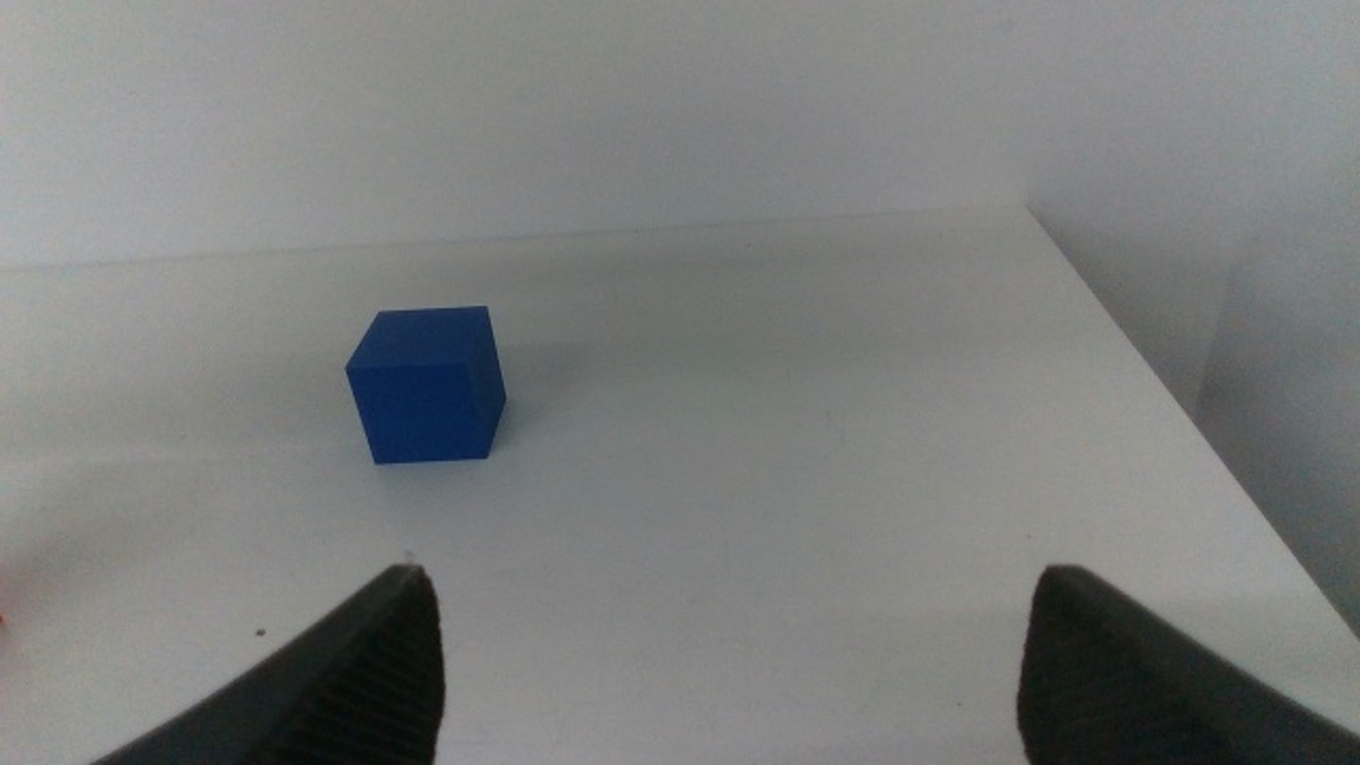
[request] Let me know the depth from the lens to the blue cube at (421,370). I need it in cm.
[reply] 40 centimeters.
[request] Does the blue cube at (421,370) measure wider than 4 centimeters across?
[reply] Yes.
